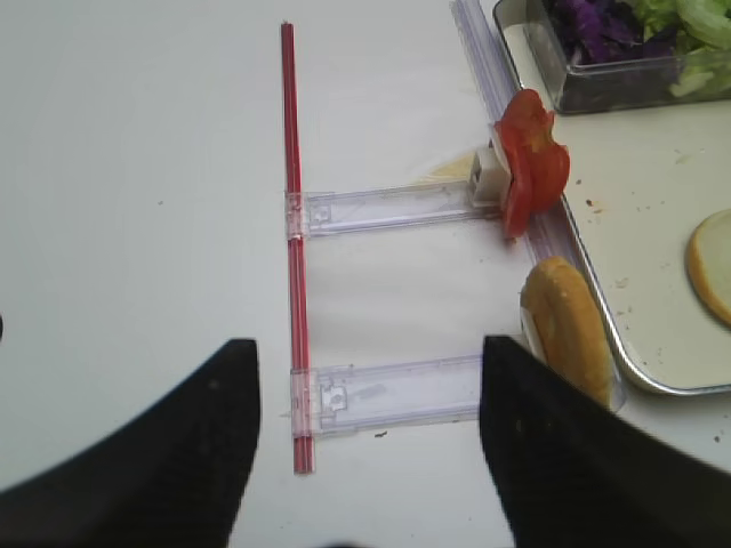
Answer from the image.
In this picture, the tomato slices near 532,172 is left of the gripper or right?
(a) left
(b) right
b

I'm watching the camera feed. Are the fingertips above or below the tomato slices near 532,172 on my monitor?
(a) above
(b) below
b

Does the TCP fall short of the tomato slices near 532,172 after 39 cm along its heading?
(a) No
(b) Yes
a

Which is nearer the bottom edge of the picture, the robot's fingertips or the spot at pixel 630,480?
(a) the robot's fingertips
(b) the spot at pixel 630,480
b

